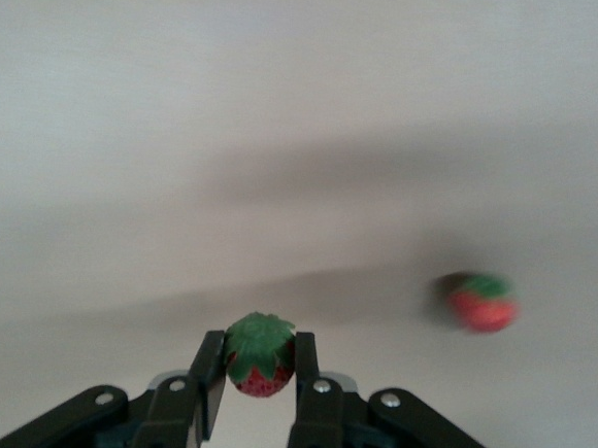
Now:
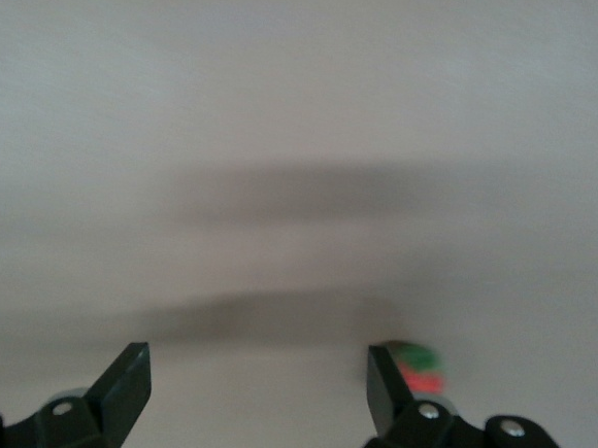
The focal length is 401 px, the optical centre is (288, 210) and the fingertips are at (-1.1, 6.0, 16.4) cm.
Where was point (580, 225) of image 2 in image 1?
out of view
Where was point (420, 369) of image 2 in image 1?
[488, 296]
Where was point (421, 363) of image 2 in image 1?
[488, 290]
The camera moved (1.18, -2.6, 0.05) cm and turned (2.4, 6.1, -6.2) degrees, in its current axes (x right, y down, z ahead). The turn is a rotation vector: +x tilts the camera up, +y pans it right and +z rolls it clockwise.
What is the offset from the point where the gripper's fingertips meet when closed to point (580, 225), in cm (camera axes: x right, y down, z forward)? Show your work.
Same point in image 1: out of view, so can't triangulate
Estimated depth ≈ 24.6 cm
Right of the camera ≈ 18.2 cm
Down from the camera ≈ 0.9 cm
From the fingertips = (right, down, depth) − fingertips = (18.2, 0.9, 24.6) − (-1.1, 6.0, 16.4) = (19.3, -5.1, 8.2) cm
Is that point where the fingertips would close? no
